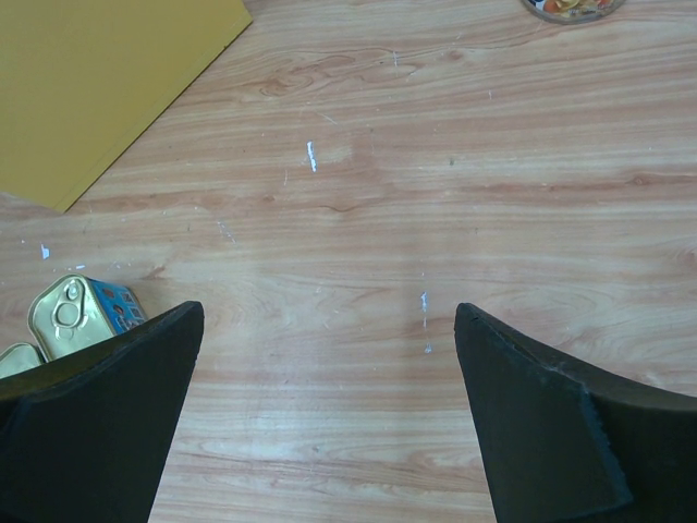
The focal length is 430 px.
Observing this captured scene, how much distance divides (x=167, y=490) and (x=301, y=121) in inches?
11.71

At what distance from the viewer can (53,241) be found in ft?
1.215

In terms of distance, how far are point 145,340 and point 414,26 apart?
0.328 metres

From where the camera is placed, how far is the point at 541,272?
28.1 cm

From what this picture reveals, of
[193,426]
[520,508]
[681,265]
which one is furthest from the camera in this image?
[193,426]

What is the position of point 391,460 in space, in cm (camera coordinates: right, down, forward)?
(3.0, 13.3, 27.7)

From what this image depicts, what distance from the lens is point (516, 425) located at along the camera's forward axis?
0.316 ft

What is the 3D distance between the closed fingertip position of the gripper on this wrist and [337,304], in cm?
15.7

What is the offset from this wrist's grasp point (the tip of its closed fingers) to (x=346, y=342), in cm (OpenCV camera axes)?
(0.7, 4.0, 15.0)

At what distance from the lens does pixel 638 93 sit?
29.2 cm

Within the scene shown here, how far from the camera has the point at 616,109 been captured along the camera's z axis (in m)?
0.292

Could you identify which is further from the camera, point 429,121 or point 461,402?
point 429,121

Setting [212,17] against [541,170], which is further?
[212,17]

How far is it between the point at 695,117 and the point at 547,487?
12.25 inches

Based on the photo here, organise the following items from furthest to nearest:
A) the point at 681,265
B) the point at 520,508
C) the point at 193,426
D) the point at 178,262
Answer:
the point at 178,262, the point at 193,426, the point at 681,265, the point at 520,508

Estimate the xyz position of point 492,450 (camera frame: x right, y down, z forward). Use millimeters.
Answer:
(39, 51, 112)

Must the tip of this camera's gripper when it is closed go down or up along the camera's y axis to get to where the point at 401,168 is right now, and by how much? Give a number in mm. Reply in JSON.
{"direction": "up", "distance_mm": 87}

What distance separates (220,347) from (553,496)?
0.899ft

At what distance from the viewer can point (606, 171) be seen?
0.286 m

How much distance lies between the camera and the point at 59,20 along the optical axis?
0.266 m

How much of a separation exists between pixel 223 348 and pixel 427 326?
151 mm

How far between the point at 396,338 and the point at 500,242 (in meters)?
0.097

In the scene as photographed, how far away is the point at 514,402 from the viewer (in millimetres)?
98

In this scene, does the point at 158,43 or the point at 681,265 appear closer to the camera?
the point at 681,265

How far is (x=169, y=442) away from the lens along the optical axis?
12.4cm

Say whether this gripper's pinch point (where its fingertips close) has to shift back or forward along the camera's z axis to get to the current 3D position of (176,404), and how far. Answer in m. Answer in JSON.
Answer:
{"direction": "back", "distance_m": 0.019}

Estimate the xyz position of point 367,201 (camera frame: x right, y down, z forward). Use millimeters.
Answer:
(16, -43, 317)
